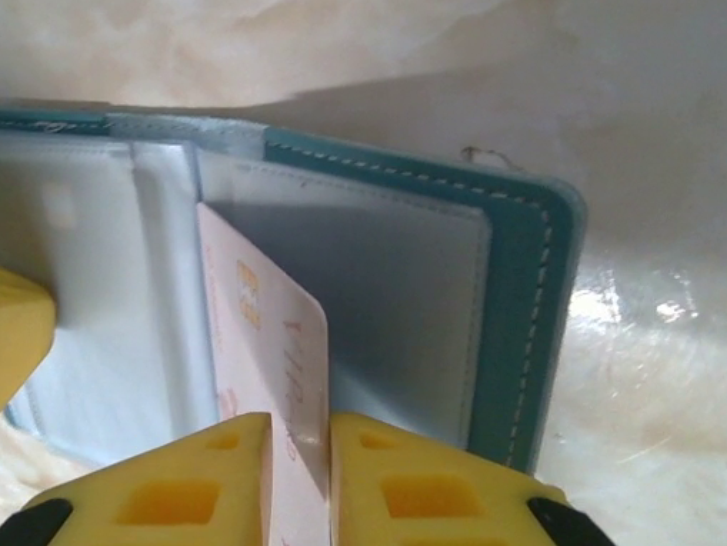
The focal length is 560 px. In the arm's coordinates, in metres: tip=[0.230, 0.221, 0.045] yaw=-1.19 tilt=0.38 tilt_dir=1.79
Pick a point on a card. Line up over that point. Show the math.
Card: at (270, 335)
Going straight down, the gripper lands at: (307, 426)
Offset right in the image ≈ -0.009 m
Offset up in the image ≈ 0.011 m
Image right, in the arm's axes = (cos(yaw), sin(yaw)) = (cos(-1.19), sin(-1.19)) = (0.372, -0.928)
Image up, in the arm's axes = (-sin(yaw), cos(yaw)) = (0.928, 0.372)
Move = offset right × image right + offset up × image up = -0.009 × (0.372, -0.928) + 0.011 × (0.928, 0.372) = (0.007, 0.012) m
Goal = tip + move = (0.230, 0.221) + (0.007, 0.012) = (0.237, 0.233) m
Distance to move = √(0.007² + 0.012²) = 0.014 m
Lined up to begin with (within 0.02 m)? 0.014 < 0.02, so yes
